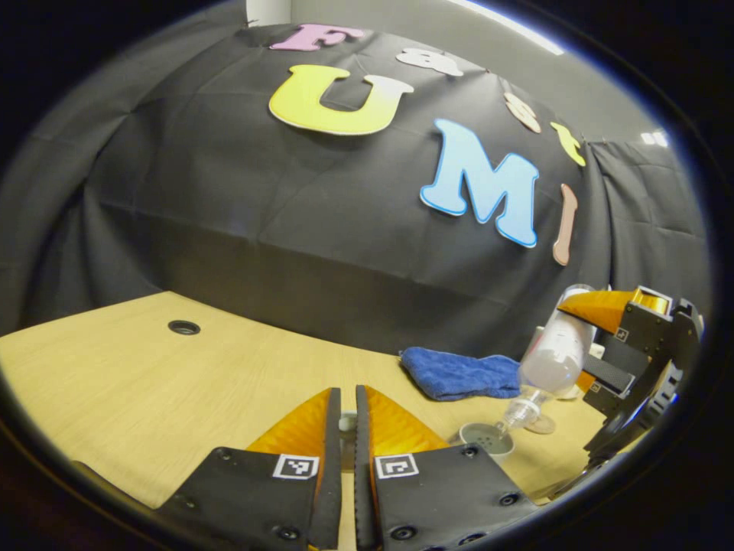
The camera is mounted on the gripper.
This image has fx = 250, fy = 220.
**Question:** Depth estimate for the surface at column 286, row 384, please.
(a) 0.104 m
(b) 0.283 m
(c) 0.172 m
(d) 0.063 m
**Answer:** (b)

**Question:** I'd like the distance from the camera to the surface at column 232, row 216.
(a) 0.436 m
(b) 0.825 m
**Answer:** (a)

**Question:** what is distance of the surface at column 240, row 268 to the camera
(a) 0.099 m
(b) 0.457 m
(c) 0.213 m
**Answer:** (b)

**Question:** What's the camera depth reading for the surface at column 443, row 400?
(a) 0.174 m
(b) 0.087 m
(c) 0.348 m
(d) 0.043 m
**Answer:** (c)

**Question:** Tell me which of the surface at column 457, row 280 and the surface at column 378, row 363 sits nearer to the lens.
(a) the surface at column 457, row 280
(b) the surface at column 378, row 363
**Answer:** (b)

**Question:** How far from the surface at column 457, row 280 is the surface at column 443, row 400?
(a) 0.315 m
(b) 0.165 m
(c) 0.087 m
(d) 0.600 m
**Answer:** (a)

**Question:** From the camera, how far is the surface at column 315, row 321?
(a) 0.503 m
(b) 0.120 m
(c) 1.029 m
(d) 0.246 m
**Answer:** (a)

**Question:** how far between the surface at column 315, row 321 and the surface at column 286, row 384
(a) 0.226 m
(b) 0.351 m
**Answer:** (a)

